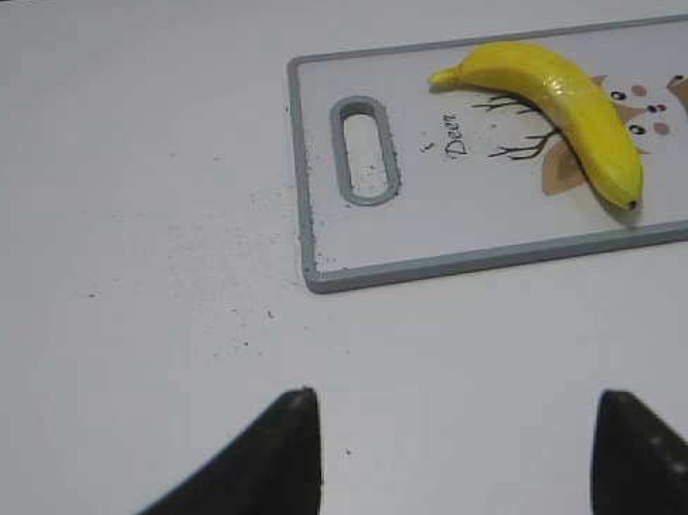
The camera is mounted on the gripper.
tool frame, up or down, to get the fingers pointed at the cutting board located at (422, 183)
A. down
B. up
A
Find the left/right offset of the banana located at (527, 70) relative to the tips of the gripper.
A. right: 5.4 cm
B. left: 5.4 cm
A
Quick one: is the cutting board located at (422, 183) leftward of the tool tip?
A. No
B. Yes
B
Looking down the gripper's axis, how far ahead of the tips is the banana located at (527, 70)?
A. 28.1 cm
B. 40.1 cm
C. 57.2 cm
B
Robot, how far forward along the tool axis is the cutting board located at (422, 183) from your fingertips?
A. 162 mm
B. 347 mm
B
